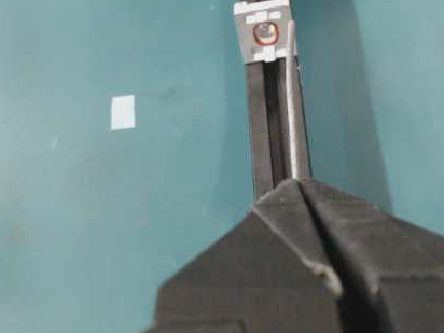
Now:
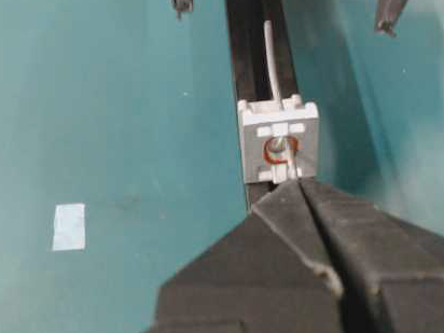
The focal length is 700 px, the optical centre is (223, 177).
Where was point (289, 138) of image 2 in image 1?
[271, 24]
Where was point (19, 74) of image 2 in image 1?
[82, 1]
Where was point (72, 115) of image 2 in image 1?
[123, 30]
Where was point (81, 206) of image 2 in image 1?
[131, 97]
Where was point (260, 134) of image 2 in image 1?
[248, 21]
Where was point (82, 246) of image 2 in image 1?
[133, 126]
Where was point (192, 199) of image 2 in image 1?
[215, 88]
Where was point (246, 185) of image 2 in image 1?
[245, 65]
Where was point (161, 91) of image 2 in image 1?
[192, 6]
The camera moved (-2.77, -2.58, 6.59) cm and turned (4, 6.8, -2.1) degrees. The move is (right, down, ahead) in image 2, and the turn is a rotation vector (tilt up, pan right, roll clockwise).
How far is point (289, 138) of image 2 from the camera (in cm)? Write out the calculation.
In image 1: (271, 24)
Lens distortion: small
With the camera's turn undone = (271, 24) rotated by (-4, -6.8, 2.1) degrees = (192, 75)
Parallax in x = 192 − 289 = -97 px
Pixels from centre = 192 − 223 = -31 px
Depth = (focal length × move right − pixels from centre × move ahead) ÷ parallax = (700 × (-2.77) − (-31) × 6.59) ÷ (-97) = (-1939 − (-204.29)) ÷ (-97) = -1734.71 ÷ (-97) = 17.9 cm
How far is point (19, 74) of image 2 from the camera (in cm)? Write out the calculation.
In image 1: (82, 1)
Lens distortion: small
With the camera's turn undone = (82, 1) rotated by (-4, -6.8, 2.1) degrees = (2, 41)
Parallax in y = 41 − 74 = -33 px
Pixels from centre = 41 − 177 = -136 px
Depth = (focal length × move down − pixels from centre × move ahead) ÷ parallax = (700 × (-2.58) − (-136) × 6.59) ÷ (-33) = (-1806 − (-896.24)) ÷ (-33) = -909.76 ÷ (-33) = 27.6 cm
